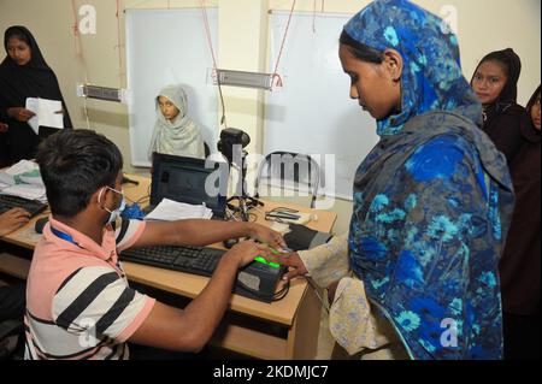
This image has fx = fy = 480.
- the black camera at (233, 141) how wide
Answer in feet. Return JSON.
- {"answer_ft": 0.4}
- Which of these is closer to the viewer: the tripod stand or the white face mask? Return JSON.
- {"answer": "white face mask"}
- Check the length of the tripod stand. Answer in feet. Return JSON.
- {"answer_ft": 1.0}
